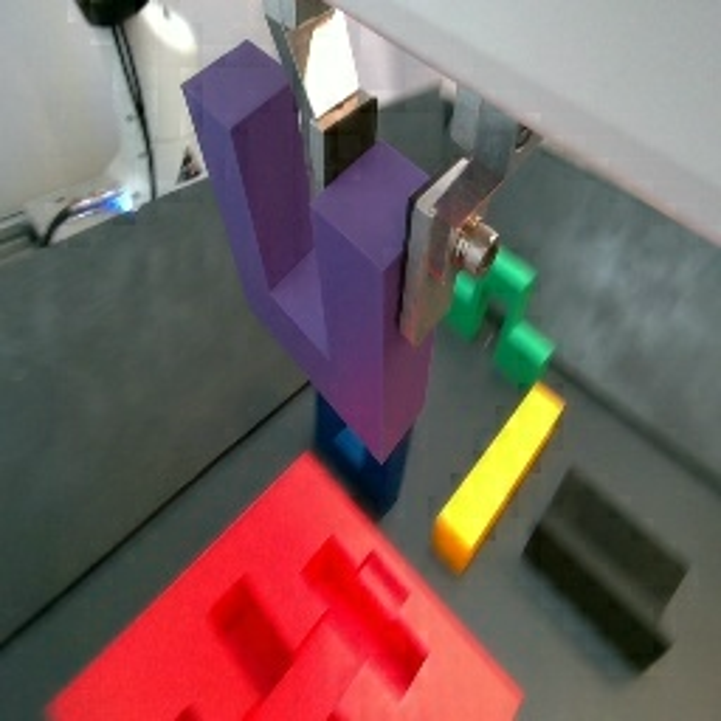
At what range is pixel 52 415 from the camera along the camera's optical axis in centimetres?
37.7

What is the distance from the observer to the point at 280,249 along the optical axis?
196 mm

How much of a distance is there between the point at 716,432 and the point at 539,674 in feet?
1.085

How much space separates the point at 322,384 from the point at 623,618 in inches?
13.38

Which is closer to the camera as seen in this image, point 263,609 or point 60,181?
point 263,609

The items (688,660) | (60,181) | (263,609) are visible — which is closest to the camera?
(263,609)

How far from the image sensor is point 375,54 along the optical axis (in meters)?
0.939

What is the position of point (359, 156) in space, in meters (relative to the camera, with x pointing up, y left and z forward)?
(0.050, -0.002, 0.142)

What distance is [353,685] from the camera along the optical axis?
0.310 m

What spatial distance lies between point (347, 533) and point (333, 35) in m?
0.310

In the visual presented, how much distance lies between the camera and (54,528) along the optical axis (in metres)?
0.375

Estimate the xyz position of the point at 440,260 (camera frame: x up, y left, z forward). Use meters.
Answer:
(0.020, -0.023, 0.116)

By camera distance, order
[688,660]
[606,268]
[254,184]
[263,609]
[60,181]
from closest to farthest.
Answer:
1. [254,184]
2. [263,609]
3. [688,660]
4. [606,268]
5. [60,181]

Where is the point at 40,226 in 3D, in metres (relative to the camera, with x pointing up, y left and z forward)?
(0.167, 0.507, 0.711)

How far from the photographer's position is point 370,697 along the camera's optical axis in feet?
1.008

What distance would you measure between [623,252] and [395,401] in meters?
0.542

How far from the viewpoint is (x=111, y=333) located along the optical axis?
40.7cm

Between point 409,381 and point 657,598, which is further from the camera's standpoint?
point 657,598

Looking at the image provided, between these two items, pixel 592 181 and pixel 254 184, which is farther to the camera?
pixel 592 181

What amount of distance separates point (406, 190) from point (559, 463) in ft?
1.493

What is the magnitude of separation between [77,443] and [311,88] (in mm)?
368

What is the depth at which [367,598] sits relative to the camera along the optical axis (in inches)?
14.33

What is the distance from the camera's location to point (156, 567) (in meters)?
0.400
